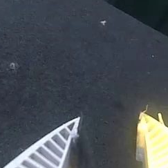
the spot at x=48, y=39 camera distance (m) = 0.328
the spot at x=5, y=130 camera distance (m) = 0.239
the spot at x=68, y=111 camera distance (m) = 0.271
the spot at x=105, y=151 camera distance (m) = 0.255
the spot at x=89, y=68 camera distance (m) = 0.320
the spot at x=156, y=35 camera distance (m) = 0.414
